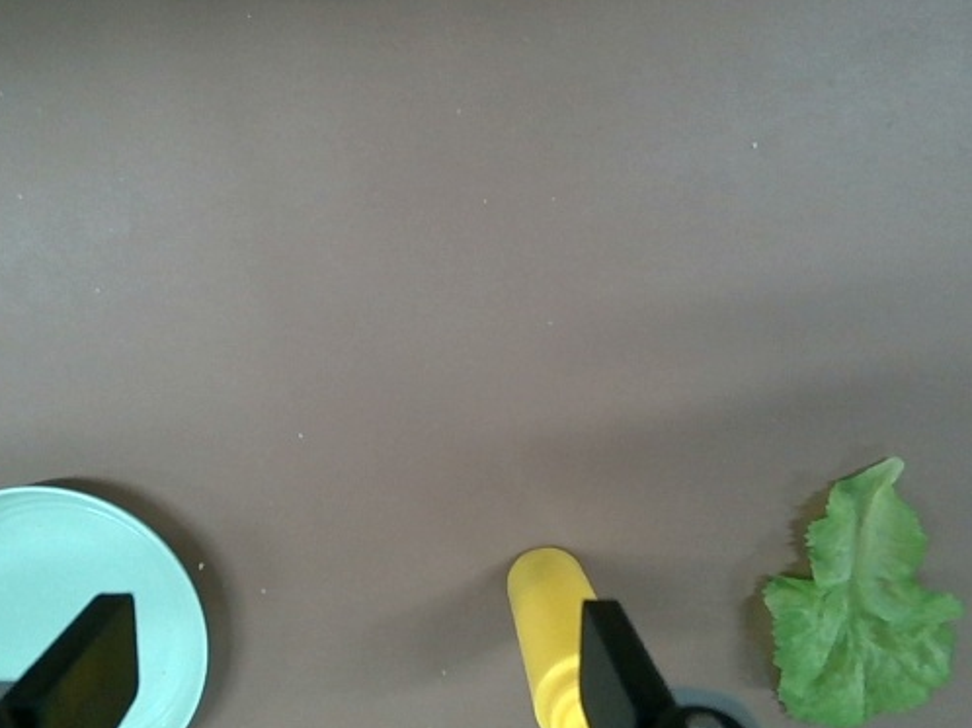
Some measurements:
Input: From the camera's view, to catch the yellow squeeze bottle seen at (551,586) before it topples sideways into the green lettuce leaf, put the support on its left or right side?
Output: Right
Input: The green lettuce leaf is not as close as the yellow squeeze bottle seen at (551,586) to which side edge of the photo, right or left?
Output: Left
